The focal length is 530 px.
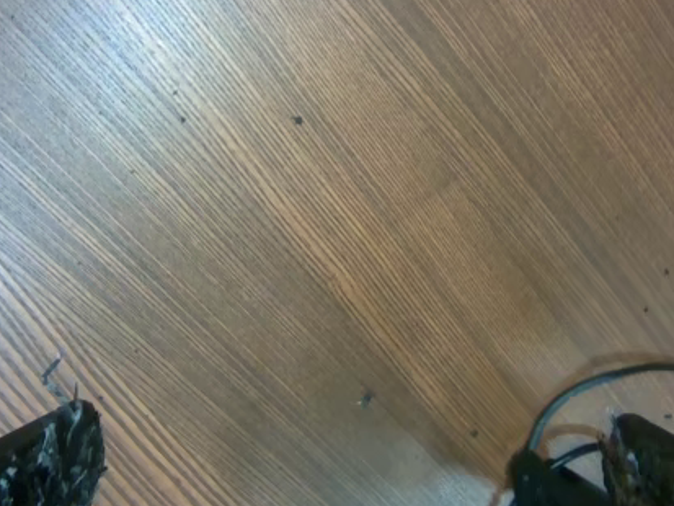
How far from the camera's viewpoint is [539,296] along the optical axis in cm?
33.5

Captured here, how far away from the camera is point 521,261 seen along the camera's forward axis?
0.330 m

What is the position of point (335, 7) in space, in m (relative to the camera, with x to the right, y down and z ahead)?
(-0.001, -0.136, 0.291)

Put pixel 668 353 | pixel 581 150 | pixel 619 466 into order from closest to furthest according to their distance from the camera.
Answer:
1. pixel 619 466
2. pixel 581 150
3. pixel 668 353

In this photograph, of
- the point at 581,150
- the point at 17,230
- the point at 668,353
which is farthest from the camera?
the point at 668,353

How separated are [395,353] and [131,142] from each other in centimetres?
19.1

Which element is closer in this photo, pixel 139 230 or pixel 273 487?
pixel 139 230

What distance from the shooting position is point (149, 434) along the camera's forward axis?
0.997 feet

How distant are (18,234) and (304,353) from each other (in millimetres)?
164

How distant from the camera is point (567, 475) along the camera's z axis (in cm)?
33.9

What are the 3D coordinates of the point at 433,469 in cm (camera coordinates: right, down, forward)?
(6.2, 13.9, 33.8)

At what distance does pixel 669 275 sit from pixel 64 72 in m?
0.390

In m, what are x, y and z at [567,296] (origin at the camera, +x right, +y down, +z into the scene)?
(0.151, 0.028, 0.339)

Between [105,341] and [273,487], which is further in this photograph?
[273,487]

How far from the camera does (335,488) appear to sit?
1.076 ft

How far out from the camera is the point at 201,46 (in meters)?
0.281

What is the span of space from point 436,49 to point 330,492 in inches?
10.78

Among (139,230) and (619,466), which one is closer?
(619,466)

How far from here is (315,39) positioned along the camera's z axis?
0.291m

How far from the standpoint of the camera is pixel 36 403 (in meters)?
0.291

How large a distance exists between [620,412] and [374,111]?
266mm

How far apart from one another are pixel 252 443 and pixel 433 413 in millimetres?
113

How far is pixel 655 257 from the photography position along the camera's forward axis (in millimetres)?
347
